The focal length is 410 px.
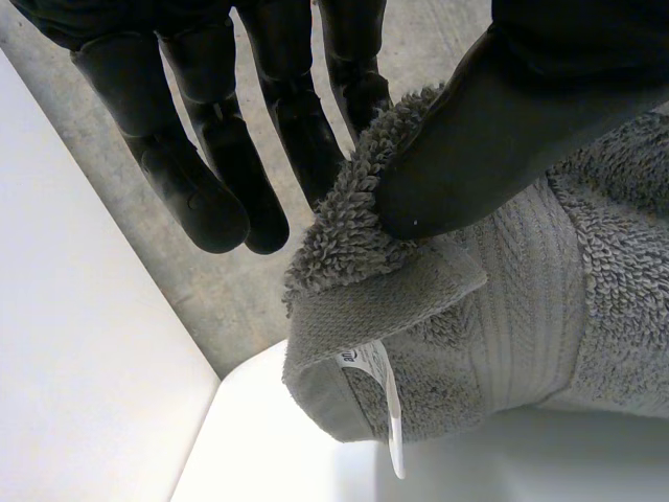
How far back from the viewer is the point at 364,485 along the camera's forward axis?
0.984ft

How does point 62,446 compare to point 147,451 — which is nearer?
point 62,446

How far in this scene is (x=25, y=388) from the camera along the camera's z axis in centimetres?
33.2

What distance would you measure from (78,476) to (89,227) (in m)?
0.319

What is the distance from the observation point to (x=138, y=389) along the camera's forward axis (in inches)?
18.10

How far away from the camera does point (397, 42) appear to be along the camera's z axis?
59.2 cm

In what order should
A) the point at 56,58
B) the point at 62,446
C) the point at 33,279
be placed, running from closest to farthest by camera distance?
the point at 62,446 → the point at 33,279 → the point at 56,58

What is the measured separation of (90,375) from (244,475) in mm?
181

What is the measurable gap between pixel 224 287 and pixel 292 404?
0.833ft

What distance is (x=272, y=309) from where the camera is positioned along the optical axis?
660mm

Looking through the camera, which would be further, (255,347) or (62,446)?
(255,347)

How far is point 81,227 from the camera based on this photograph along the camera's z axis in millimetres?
520

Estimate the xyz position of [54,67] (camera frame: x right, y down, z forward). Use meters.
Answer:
(-0.400, -0.267, 0.580)

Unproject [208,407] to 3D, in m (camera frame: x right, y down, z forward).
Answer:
(-0.179, 0.216, 0.576)

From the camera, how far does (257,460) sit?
39.9 cm

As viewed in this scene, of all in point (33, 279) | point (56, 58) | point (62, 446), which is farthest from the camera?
point (56, 58)

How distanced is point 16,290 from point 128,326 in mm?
146

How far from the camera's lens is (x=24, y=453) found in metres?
0.304

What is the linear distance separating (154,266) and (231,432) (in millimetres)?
297

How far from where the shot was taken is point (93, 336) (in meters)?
0.438

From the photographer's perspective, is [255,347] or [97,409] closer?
[97,409]

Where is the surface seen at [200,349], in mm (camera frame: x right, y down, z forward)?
(-214, 151, 648)

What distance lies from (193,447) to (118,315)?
184 millimetres
